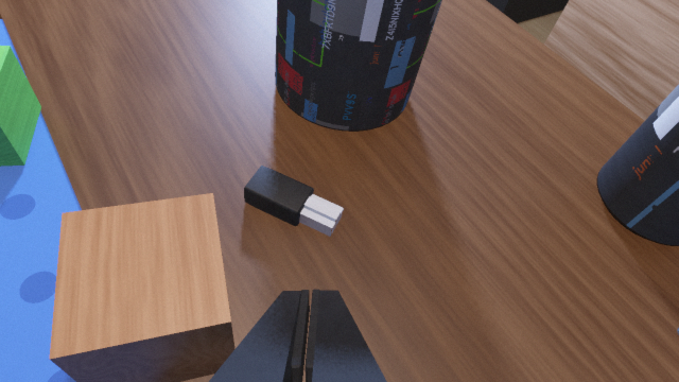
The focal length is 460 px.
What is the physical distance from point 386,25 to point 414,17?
0.49 inches

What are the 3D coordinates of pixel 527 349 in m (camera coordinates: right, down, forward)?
(0.073, 0.061, 0.176)

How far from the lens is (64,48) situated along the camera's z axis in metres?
0.243

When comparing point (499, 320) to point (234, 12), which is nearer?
point (499, 320)

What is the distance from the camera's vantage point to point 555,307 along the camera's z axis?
0.189m

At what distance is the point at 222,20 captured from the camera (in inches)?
10.86

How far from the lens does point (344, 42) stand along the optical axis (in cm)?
18.8

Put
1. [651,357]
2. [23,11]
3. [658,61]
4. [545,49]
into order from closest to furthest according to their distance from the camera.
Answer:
1. [651,357]
2. [23,11]
3. [545,49]
4. [658,61]

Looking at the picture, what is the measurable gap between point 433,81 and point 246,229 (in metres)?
0.146

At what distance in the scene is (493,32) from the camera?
1.015ft

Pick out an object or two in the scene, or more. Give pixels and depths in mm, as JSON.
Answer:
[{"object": "cube", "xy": [141, 293], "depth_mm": 125}, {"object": "plug", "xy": [291, 201], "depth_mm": 189}]

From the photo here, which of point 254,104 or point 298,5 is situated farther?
point 254,104

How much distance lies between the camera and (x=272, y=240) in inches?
7.48

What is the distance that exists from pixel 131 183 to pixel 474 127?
0.175 meters

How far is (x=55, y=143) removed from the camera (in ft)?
0.671

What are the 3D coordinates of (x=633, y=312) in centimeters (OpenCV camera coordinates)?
(12.5, 5.1, 19.3)

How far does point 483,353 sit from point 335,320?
0.260 ft

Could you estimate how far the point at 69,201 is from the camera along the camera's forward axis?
0.189 m
